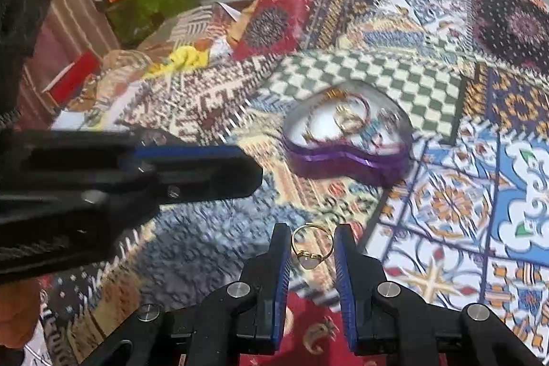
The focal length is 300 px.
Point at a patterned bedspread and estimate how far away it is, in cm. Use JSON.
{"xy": [503, 215], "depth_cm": 17.9}
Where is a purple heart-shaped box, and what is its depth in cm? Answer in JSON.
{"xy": [373, 154], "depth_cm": 20.1}
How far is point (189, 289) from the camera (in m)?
0.16
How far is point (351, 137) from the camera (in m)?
0.23
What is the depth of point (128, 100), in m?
0.40
